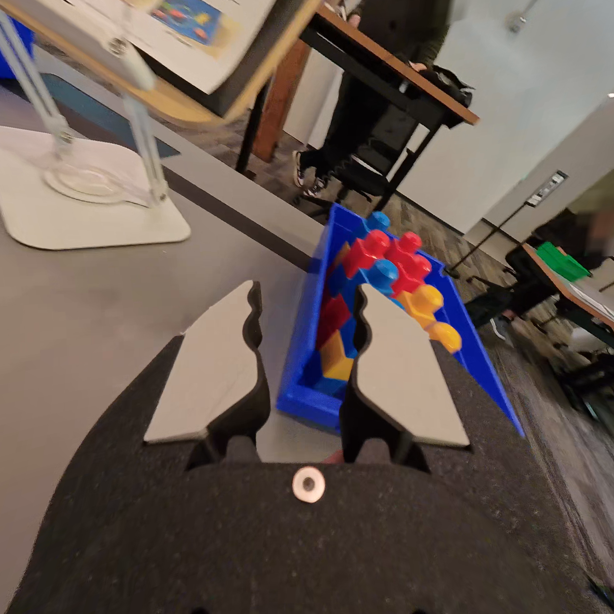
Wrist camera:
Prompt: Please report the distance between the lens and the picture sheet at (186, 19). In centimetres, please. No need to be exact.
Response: 20 centimetres

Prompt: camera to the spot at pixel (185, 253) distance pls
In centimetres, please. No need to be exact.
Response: 33 centimetres

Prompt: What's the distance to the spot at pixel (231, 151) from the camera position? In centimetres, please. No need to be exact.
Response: 238 centimetres

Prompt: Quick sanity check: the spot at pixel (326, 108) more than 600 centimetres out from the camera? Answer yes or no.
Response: No

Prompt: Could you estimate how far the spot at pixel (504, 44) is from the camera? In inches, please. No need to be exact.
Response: 116 inches

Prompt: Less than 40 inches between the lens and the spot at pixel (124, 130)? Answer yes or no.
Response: Yes

